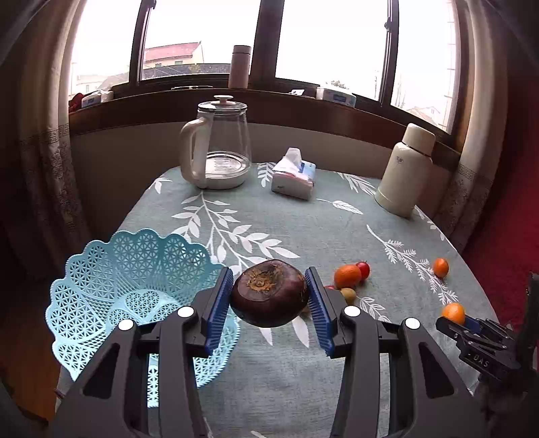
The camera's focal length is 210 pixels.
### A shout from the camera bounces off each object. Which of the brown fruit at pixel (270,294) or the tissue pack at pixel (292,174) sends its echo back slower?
The tissue pack

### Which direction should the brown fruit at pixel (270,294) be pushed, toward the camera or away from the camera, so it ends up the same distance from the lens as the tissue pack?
Away from the camera

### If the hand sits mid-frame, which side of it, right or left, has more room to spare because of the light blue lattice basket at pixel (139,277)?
Right

